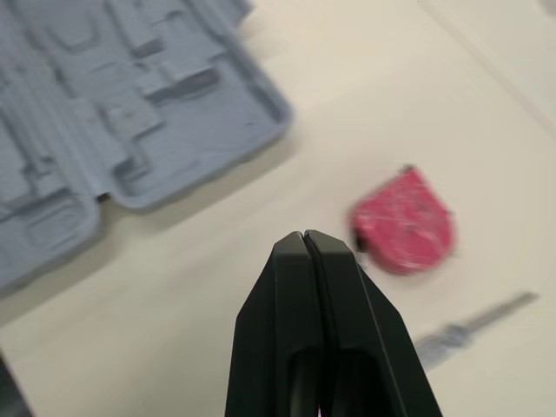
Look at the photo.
<question>More than 4 cm between the camera and point (x=347, y=270)?
A. No B. Yes</question>
<answer>B</answer>
<question>Depth to point (x=23, y=35), please.
A. 21.0 cm B. 62.5 cm C. 36.2 cm</question>
<answer>A</answer>
<question>Quick check: how far is point (x=144, y=60) from point (x=92, y=249)?
A. 8.5 cm B. 12.3 cm</question>
<answer>B</answer>
